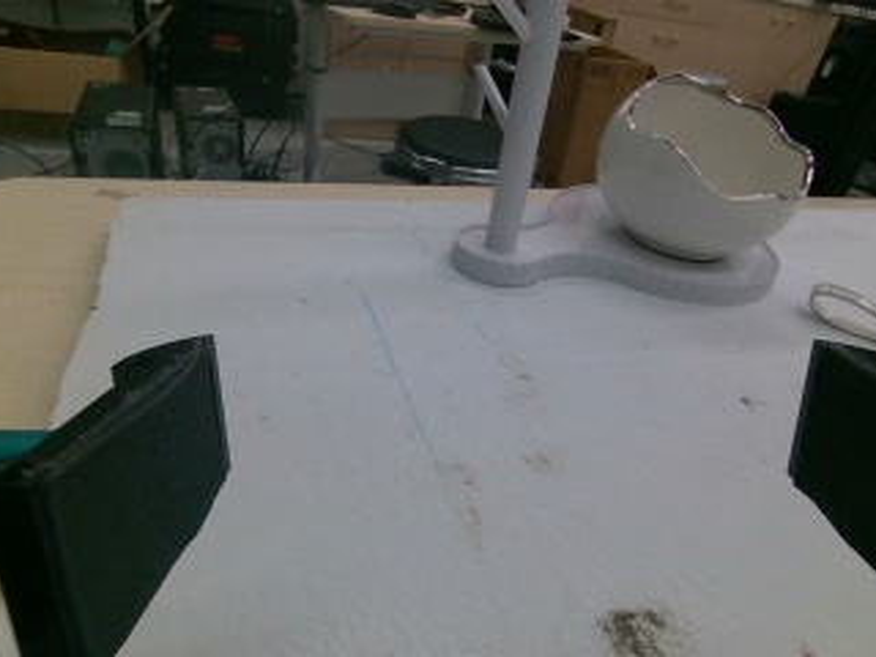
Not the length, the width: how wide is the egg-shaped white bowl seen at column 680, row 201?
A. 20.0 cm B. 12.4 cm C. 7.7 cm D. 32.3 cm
B.
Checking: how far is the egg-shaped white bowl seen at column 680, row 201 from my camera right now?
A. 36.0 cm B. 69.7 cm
A.
